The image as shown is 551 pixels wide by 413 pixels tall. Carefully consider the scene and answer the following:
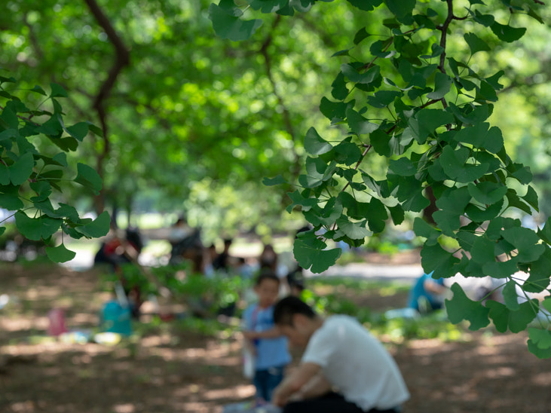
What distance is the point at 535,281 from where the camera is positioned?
4.95 feet

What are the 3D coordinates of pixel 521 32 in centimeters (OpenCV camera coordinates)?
(72, -51, 209)

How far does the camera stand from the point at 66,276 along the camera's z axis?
1981 centimetres

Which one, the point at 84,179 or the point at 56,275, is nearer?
the point at 84,179

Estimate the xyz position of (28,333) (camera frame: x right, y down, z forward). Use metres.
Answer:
(-3.63, 1.87, 10.78)

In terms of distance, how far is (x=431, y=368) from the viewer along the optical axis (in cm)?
758

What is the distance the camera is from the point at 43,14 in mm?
7870

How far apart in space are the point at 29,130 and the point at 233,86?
6738 millimetres

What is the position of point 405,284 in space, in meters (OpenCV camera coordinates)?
(2.96, 1.77, 16.20)

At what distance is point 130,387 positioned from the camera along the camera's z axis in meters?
7.41

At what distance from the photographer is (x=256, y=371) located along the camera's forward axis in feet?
19.4

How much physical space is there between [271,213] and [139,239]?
4.02 meters

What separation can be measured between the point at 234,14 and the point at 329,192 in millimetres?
539

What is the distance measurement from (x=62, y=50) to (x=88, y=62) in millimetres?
876

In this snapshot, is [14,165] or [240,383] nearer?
[14,165]

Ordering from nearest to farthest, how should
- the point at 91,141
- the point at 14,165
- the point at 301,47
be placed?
the point at 14,165, the point at 301,47, the point at 91,141

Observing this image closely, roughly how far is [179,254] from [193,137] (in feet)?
14.6

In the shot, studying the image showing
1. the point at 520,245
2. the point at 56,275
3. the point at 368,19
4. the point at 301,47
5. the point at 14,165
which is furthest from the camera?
the point at 56,275

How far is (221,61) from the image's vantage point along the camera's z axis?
884 cm

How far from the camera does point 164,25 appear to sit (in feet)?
27.3

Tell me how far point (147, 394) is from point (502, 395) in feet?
11.1

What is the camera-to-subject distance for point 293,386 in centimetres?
452

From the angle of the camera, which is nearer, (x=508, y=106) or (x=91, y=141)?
(x=91, y=141)
